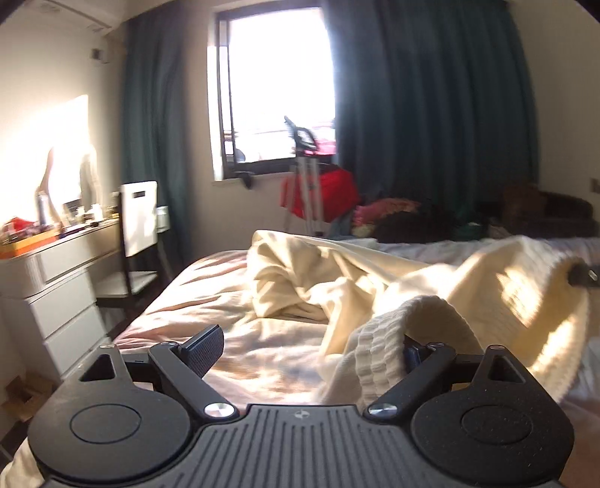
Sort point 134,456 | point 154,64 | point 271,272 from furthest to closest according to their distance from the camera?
point 154,64 → point 271,272 → point 134,456

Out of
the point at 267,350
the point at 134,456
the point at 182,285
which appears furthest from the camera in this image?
the point at 182,285

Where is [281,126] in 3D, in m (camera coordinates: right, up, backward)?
(-0.142, 0.916, -1.741)

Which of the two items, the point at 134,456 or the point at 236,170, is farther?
the point at 236,170

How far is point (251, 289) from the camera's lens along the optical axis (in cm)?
50.1

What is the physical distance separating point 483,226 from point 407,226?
42.6 cm

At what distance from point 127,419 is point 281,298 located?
1.316 ft

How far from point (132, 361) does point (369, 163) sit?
166.1 cm

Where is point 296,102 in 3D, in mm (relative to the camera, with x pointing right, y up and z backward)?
(-40, 1073, -1672)

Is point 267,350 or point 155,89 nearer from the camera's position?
point 267,350

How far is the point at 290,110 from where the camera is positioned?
5.566 feet

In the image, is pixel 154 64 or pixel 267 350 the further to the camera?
pixel 154 64

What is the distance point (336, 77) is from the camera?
1435 millimetres

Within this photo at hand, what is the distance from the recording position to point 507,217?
57.04 inches

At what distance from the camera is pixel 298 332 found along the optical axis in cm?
38.7

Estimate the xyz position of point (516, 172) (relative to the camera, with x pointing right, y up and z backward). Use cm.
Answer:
(151.4, 63.2, -147.4)

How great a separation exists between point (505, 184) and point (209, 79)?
2181 mm

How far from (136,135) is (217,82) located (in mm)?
689

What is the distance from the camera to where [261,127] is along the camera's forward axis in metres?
1.759

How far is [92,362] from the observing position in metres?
0.071

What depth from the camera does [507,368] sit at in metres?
0.072

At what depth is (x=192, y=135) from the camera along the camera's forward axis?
5.524 ft

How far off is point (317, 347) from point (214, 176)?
1681 millimetres
